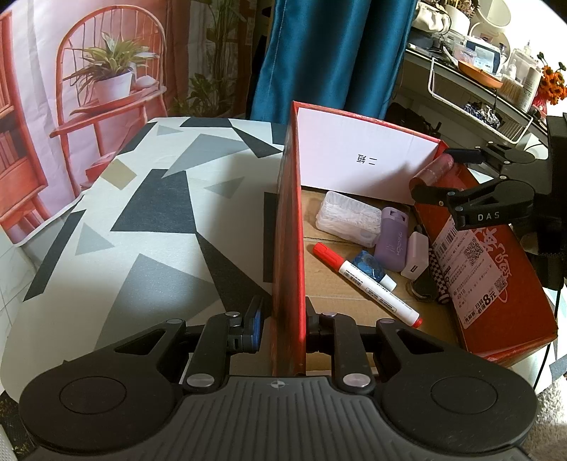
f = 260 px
### Which is farther away in this picture, the triangle-print worktop at (142, 226) or the teal curtain at (332, 53)?
teal curtain

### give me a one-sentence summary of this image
A wrist camera view of black gripper jaws at the near side of an open red box holding a marker and other small items, on a patterned table with a second black gripper at the right.

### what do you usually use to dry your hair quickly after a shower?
a hair dryer

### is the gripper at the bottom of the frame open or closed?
It's open, with a gap between the two jaws.

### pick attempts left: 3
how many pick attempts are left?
3 attempts

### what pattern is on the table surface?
It has a geometric print of dark, grey and tan triangles and angular shapes on white.

